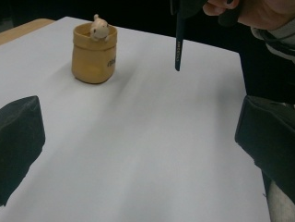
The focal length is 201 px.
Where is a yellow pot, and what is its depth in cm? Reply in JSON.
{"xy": [94, 56], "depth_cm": 31.3}
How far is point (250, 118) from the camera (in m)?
0.079
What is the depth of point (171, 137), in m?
0.264
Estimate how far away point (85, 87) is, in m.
0.335
